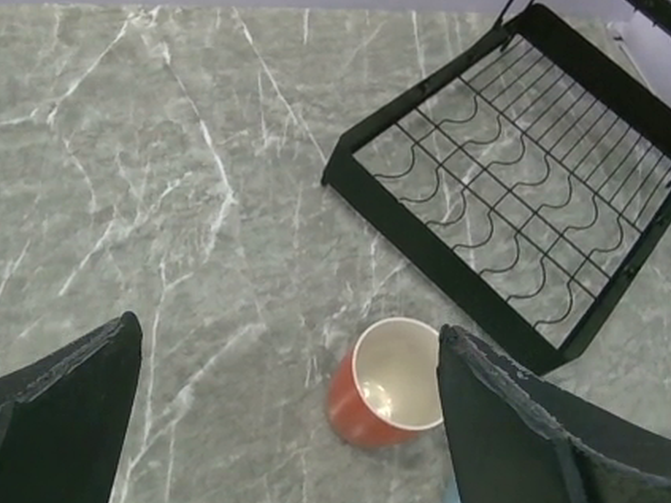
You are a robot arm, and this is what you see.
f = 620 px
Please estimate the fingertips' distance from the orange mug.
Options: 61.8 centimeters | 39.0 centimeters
39.0 centimeters
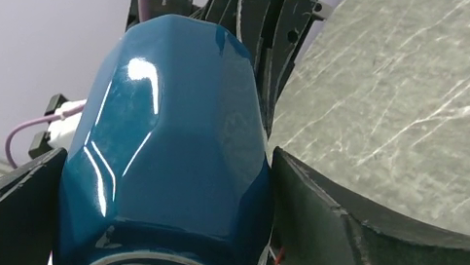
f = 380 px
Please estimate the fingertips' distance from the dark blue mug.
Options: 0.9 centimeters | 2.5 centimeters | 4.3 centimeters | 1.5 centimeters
4.3 centimeters
